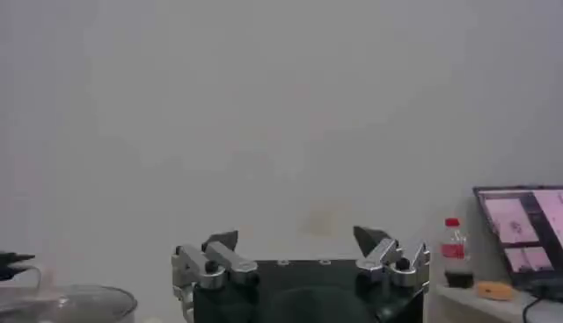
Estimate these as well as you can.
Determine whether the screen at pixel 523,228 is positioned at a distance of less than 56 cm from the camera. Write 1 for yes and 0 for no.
0
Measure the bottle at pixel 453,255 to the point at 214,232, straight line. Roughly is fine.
61 cm.
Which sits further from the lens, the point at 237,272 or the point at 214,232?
The point at 214,232.
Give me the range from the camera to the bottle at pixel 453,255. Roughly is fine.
72 cm.
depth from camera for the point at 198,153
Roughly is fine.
72 cm.
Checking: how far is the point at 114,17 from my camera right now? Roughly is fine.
71 cm.
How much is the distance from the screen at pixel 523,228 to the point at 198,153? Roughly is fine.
90 cm.
